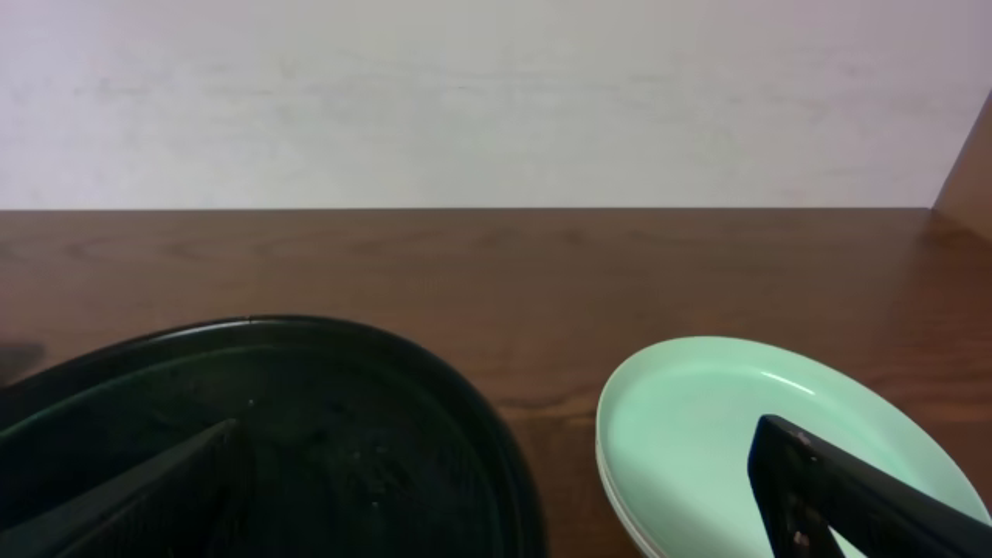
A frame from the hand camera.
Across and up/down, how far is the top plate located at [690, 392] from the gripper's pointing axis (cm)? Right by 12.1 cm and down by 12.2 cm.
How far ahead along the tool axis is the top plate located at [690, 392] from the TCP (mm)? Approximately 180 mm.
